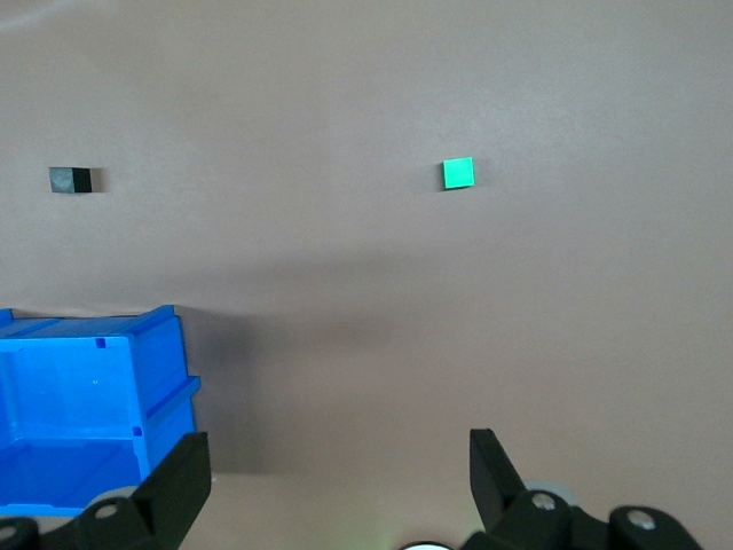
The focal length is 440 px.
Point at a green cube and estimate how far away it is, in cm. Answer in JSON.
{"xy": [458, 174], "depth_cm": 56.5}
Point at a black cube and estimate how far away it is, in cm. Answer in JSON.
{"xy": [70, 179], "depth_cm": 61.7}
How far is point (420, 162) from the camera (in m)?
0.589
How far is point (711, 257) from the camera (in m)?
0.568
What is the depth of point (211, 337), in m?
0.677
